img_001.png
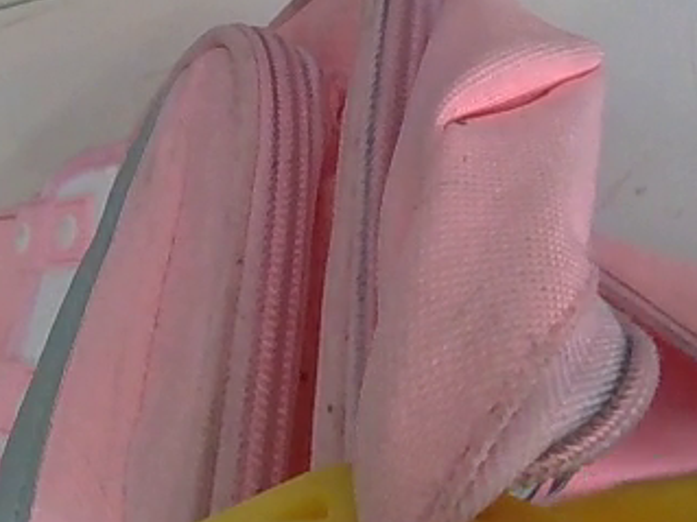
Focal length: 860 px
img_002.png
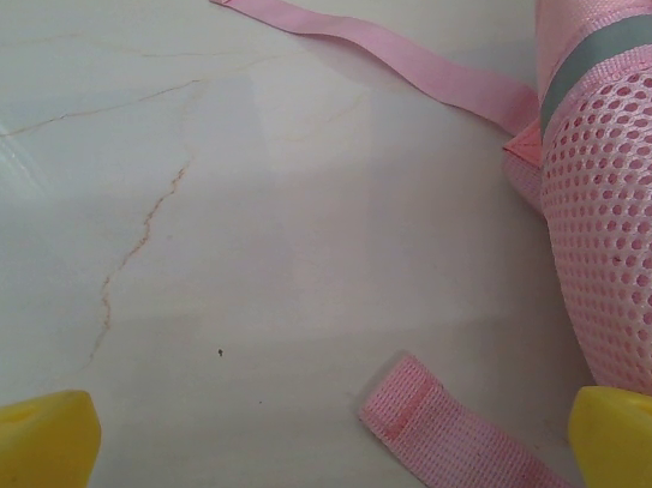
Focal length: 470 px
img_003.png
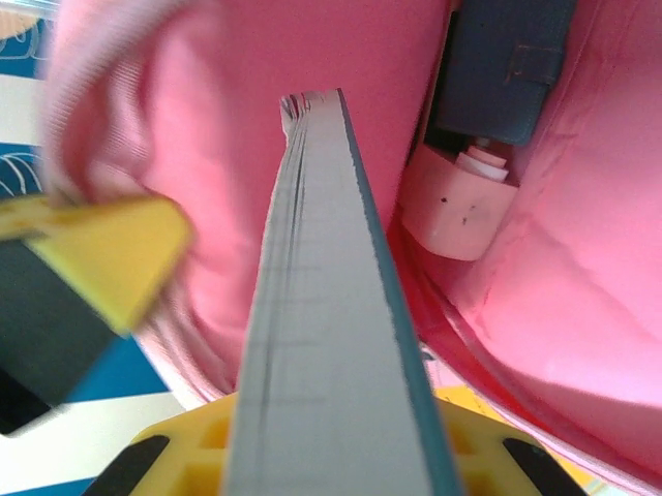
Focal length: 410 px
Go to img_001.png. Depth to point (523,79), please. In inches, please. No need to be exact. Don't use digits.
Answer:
Four inches
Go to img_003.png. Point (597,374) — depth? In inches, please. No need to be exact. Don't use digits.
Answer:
Ten inches
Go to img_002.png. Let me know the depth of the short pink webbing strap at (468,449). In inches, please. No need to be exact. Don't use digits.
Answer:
Five inches
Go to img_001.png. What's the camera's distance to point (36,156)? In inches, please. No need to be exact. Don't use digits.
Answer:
Eighteen inches
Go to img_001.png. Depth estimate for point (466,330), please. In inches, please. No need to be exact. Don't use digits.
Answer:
Three inches
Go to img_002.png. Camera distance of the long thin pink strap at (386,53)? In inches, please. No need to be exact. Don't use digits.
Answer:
Ten inches
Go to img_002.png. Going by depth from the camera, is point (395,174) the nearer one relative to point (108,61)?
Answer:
Yes
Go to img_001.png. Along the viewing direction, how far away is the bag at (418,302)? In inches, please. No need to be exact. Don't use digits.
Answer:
Three inches
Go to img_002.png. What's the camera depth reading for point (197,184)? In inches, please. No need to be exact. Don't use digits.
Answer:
Eight inches
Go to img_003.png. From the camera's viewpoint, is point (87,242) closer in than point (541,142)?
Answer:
Yes
